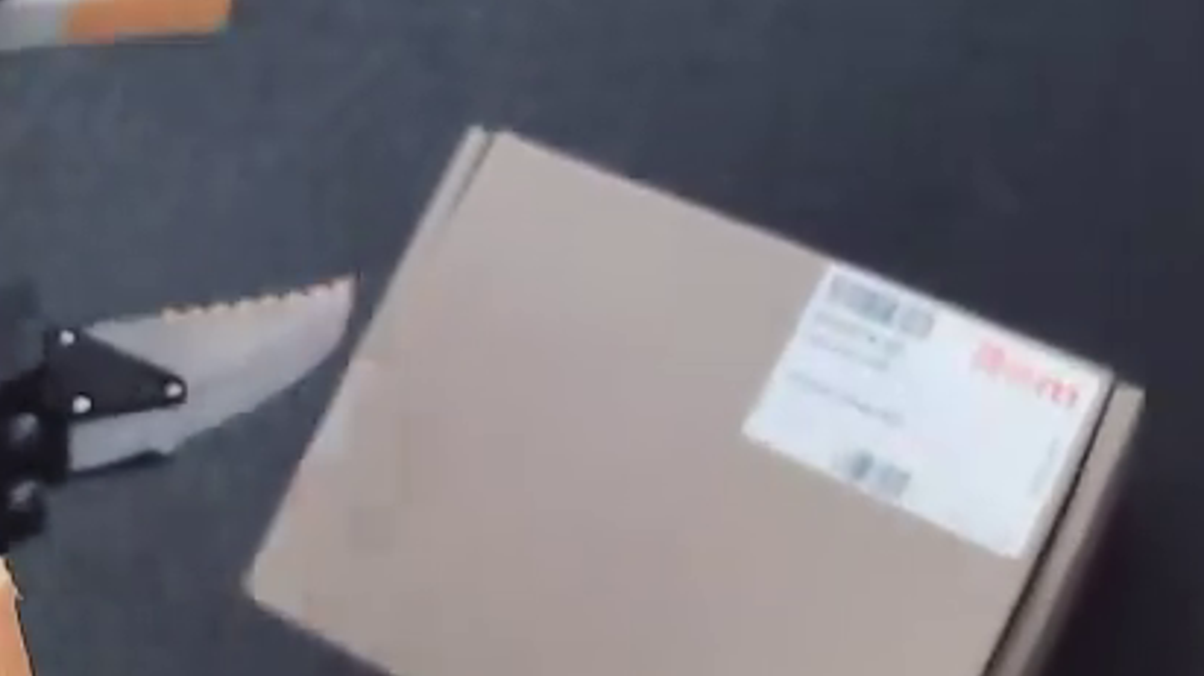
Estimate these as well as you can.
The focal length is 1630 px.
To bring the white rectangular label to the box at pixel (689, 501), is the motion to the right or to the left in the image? left
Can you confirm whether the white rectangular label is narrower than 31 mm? no
